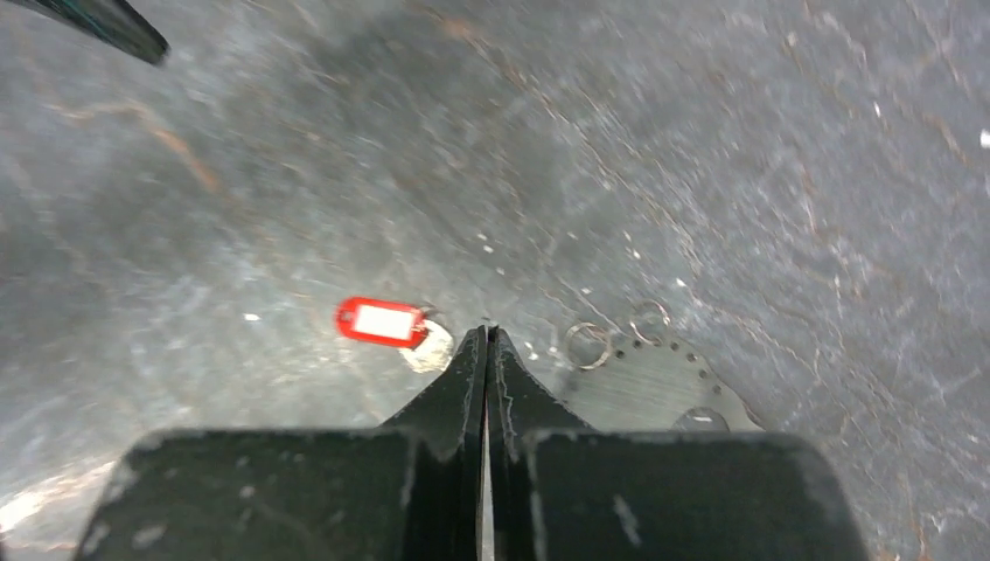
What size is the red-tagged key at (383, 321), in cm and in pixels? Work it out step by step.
Real span ~ 4.9 cm
Endpoints: (336, 314), (426, 329)
Apparent span = sqrt((426 - 336)**2 + (329 - 314)**2) = 91 px
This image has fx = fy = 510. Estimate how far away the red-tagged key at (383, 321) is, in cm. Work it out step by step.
Distance from the camera = focal length * real span / apparent span = 510 * 4.9 / 91 = 27.5 cm
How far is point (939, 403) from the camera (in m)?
0.24
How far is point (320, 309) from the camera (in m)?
0.27
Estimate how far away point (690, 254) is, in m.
0.26
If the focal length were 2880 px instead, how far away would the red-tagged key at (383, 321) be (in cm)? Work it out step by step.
Distance from the camera = focal length * real span / apparent span = 2880 * 4.9 / 91 = 155.1 cm
